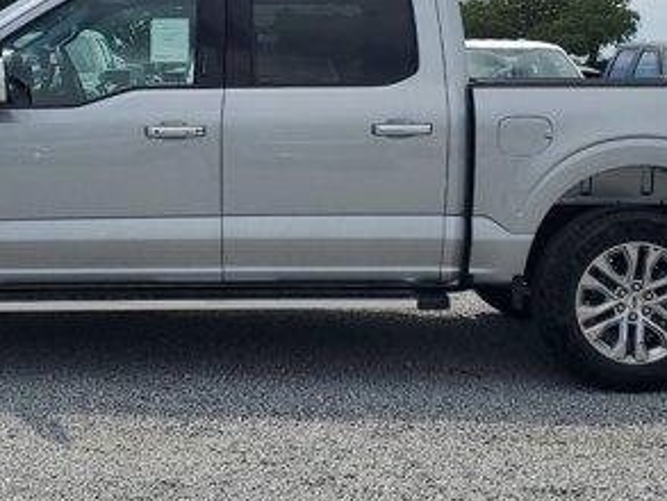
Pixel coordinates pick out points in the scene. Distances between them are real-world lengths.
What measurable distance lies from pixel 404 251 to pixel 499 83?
0.90m

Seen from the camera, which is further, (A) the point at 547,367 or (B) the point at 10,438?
(A) the point at 547,367

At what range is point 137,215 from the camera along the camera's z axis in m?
5.92

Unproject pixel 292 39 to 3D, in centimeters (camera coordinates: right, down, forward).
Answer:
(-19, -97, 602)

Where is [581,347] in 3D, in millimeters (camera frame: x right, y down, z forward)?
(1112, 430, 6013)

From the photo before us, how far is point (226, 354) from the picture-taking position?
22.0 feet

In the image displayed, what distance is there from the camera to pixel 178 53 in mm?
5967

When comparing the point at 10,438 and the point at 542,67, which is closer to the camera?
the point at 10,438

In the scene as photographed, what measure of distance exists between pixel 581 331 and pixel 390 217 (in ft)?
3.27

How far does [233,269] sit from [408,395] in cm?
97

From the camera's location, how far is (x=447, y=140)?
5.93 meters

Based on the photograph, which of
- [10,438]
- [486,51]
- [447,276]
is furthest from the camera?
[486,51]

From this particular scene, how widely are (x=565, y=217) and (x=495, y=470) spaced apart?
1.69 meters

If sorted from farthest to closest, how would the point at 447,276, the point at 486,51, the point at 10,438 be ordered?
1. the point at 486,51
2. the point at 447,276
3. the point at 10,438

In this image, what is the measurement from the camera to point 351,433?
5.32m

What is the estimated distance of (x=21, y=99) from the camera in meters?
5.90

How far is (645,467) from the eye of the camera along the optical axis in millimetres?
4989

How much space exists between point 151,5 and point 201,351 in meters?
1.81

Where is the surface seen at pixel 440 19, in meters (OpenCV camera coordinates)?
(0.50, -1.07, 6.05)

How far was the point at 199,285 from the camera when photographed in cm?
601

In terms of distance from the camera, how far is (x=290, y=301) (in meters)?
5.98

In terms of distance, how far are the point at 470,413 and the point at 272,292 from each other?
104 centimetres

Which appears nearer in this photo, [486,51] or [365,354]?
[365,354]
